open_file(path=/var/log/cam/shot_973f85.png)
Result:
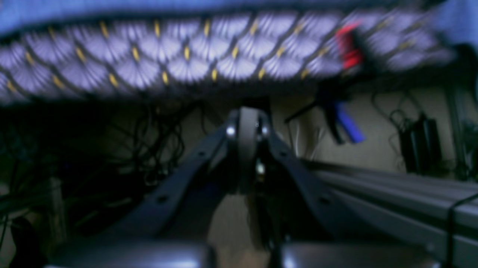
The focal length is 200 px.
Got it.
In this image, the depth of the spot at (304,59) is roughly 0.173 meters.
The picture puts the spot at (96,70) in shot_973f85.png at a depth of 0.160 meters.
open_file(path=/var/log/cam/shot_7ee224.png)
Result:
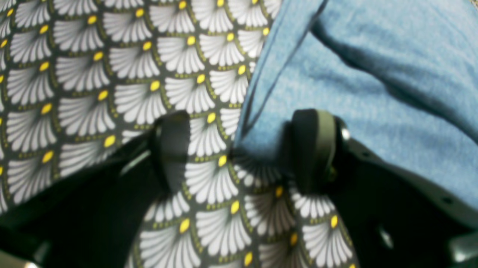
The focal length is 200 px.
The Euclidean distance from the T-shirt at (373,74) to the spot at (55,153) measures 0.212 meters.
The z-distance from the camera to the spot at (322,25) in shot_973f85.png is 0.174 meters.
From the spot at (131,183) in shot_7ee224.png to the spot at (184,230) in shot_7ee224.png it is 0.050 meters.
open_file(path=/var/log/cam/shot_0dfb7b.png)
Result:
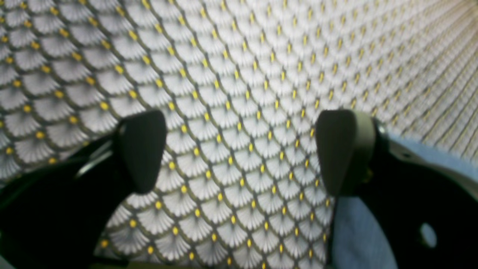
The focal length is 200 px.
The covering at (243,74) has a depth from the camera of 0.242 meters.
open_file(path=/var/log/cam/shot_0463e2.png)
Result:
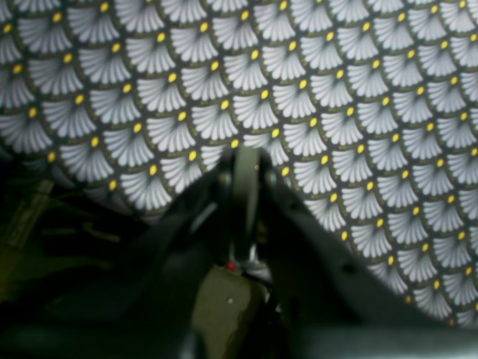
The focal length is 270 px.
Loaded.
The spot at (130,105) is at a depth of 0.173 meters.
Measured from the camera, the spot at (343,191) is 0.188 meters away.
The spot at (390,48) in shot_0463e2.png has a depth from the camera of 0.195 meters.
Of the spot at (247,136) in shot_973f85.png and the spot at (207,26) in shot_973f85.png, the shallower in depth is the spot at (247,136) in shot_973f85.png.
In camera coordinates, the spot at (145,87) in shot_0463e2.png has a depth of 0.175 meters.
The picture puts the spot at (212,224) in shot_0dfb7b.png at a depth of 0.207 meters.
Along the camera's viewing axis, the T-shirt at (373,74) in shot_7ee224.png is 0.154 meters out.
